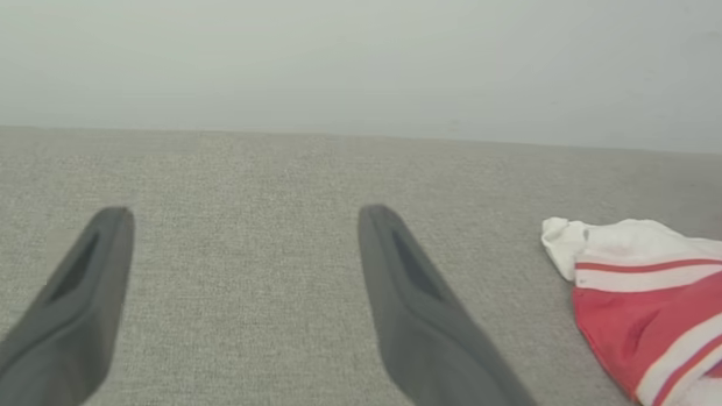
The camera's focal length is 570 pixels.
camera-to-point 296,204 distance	36.7 centimeters
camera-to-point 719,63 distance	70.8 centimeters
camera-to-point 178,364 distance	24.4 centimeters
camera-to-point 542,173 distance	46.4 centimeters
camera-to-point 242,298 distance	28.4 centimeters
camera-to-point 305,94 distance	62.7 centimeters
